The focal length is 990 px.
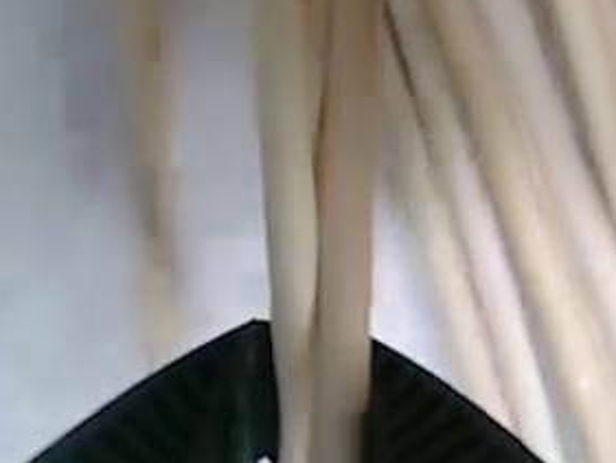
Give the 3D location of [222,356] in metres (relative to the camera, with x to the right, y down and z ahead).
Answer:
(-0.011, 0.015, 0.123)

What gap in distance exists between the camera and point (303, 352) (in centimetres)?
13.2

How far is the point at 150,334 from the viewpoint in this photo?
0.473 ft

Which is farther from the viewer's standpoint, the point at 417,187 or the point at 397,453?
the point at 417,187

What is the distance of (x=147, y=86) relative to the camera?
0.449ft

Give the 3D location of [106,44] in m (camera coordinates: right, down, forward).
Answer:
(-0.028, -0.026, 0.135)

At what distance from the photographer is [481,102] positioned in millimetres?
137

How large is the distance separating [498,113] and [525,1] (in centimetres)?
1.6

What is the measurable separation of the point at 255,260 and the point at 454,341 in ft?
0.106

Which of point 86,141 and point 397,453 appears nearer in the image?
point 397,453

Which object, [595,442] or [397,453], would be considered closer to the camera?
[397,453]

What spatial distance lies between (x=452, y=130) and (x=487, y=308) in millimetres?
27

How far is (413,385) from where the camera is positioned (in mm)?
120

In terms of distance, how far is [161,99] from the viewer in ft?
0.451

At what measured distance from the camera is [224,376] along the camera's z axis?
120mm

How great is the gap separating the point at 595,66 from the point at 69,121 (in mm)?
73

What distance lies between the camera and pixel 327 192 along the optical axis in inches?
5.13

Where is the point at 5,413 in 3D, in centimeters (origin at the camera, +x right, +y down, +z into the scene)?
(-4.3, 2.6, 14.4)

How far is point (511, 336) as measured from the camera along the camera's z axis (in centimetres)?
14.7

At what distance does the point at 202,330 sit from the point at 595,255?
0.059 m
